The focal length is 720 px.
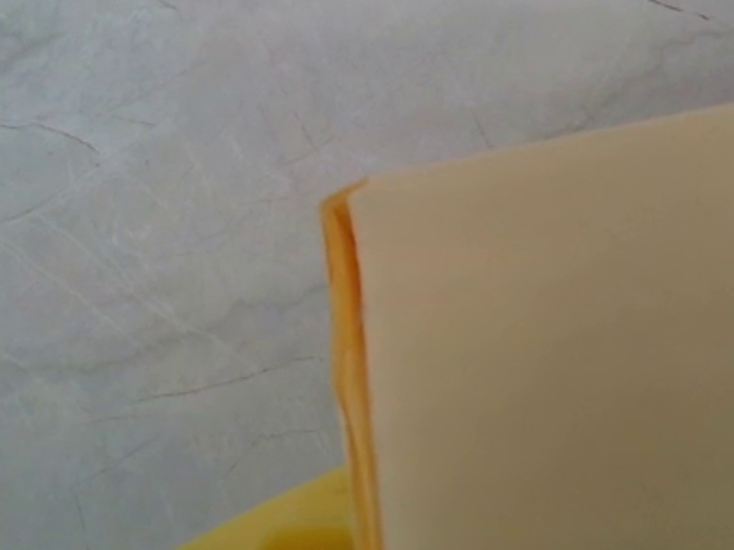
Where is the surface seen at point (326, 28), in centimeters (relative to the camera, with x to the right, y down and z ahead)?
(-1.2, -7.2, 20.7)

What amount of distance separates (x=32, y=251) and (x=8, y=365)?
32 millimetres

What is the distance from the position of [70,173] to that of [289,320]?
8.5 centimetres

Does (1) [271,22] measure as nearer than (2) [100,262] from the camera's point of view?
No

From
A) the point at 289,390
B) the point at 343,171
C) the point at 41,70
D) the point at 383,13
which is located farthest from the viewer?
the point at 41,70

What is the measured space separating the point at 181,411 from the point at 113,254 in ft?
0.162

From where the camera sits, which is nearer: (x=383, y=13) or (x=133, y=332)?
(x=133, y=332)

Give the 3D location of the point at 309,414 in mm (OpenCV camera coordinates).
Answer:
(-12, 29, 156)

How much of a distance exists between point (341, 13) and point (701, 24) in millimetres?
101

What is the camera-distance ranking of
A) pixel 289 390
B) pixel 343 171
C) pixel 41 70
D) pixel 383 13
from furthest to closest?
pixel 41 70, pixel 383 13, pixel 343 171, pixel 289 390

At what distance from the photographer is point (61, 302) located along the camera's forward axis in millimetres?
187

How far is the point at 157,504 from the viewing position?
0.156 meters

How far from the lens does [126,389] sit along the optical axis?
0.171m

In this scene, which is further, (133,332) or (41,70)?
(41,70)

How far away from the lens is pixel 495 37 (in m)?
0.189

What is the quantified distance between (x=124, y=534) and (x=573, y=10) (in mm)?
165

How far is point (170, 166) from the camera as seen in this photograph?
19.9 centimetres

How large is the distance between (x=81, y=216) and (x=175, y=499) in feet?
0.274

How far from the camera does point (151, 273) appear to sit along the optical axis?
0.603 ft

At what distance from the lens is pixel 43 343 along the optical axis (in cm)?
18.3

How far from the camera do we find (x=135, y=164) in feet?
0.664

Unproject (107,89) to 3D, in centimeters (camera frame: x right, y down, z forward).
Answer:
(-7.7, -5.6, 21.9)

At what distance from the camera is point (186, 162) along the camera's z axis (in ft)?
0.649
